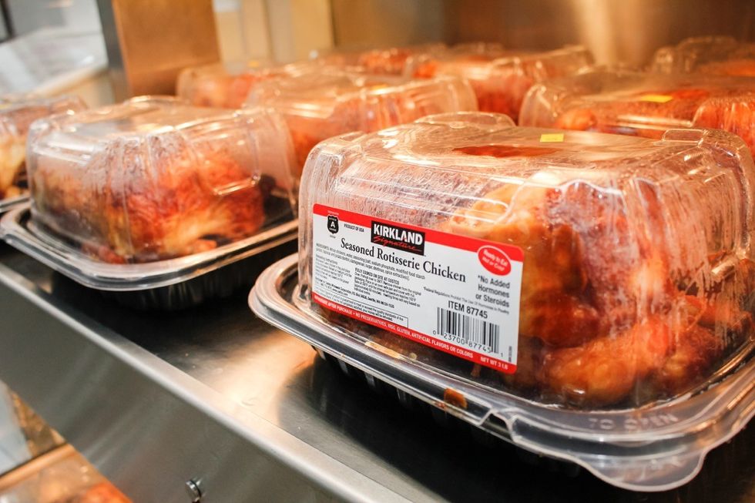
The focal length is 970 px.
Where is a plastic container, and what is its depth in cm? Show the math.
Location: (354, 102)
Edge pixels: (249, 105), (473, 95)
Span in the image = √((473 − 249)² + (105 − 95)²) = 224 px
True span ≈ 20.6 cm
Distance from the camera = focal length × true span / span in the image = 970 × 20.6 / 224 = 89.2 cm
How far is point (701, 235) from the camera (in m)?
0.557
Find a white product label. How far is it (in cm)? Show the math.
Location: (420, 284)
Edge pixels: (313, 243), (518, 321)
Span in the image = √((518 − 313)² + (321 − 243)²) = 219 px
True span ≈ 13.0 cm
Distance from the camera = focal length × true span / span in the image = 970 × 13.0 / 219 = 57.6 cm
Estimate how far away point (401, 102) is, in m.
0.886
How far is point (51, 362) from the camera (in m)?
0.772
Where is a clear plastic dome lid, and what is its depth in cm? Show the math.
Location: (160, 178)
Edge pixels: (31, 182), (292, 173)
Span in the image = √((292 − 31)² + (182 − 173)²) = 261 px
True span ≈ 21.2 cm
Distance from the camera = focal length × true span / span in the image = 970 × 21.2 / 261 = 78.8 cm
